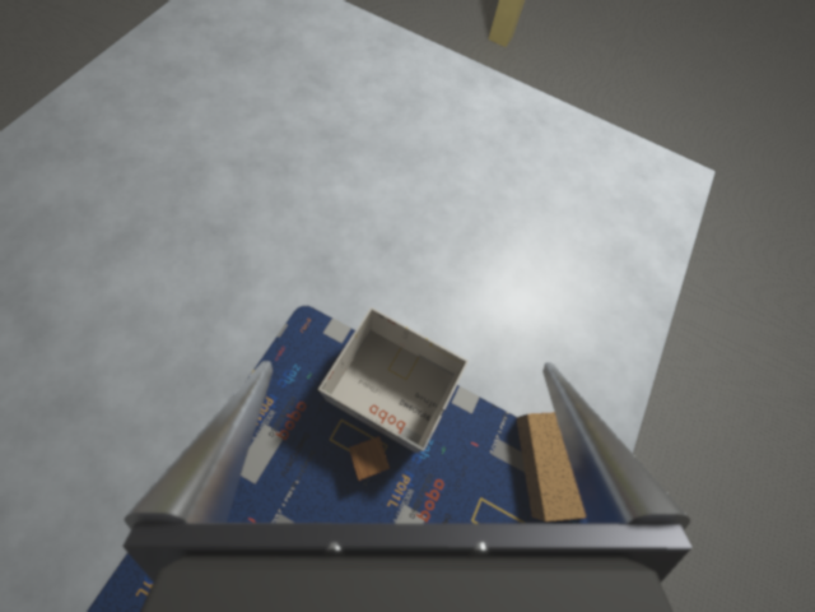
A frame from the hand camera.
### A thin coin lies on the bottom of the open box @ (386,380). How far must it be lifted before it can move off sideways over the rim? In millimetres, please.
77

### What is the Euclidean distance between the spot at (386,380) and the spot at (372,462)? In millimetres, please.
100

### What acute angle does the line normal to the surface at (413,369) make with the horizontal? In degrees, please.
90

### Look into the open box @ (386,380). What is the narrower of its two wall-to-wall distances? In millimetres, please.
100

